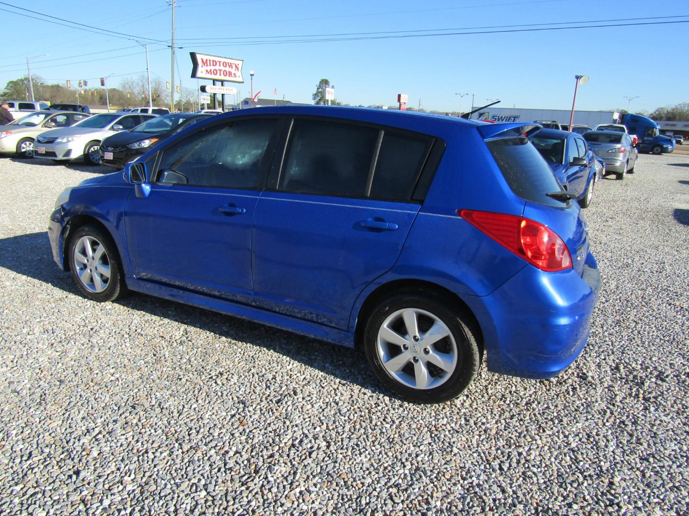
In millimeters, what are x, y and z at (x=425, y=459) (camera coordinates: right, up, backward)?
(406, -1017, -2531)

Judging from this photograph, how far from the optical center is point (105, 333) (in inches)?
148

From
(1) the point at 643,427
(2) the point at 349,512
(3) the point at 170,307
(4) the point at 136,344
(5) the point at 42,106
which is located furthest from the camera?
(5) the point at 42,106

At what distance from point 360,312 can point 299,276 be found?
0.45m

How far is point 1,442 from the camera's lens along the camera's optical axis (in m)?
2.50

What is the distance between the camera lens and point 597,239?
7.65 metres

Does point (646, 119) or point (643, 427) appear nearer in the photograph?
point (643, 427)

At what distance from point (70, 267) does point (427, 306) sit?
11.2 feet

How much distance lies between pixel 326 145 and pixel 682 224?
865 cm

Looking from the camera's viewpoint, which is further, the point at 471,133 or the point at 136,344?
the point at 136,344

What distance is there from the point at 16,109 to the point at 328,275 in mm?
31675

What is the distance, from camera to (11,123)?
17641mm

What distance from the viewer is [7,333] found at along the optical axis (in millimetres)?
3703

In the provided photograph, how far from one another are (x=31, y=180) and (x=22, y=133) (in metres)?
5.77

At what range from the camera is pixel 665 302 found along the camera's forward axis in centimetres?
488

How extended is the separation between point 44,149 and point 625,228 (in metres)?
14.2

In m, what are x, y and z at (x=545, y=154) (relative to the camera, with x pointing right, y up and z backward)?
(3.64, 1.87, -9.09)

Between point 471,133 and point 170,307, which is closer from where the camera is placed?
point 471,133

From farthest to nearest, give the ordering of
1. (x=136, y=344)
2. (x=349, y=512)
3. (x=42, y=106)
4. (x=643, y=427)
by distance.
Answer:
(x=42, y=106) > (x=136, y=344) > (x=643, y=427) > (x=349, y=512)

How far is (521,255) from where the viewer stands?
2613 mm

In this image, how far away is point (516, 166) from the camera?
295 centimetres

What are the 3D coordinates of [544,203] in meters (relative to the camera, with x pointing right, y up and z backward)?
(1.15, 0.32, -2.89)

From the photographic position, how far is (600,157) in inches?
595
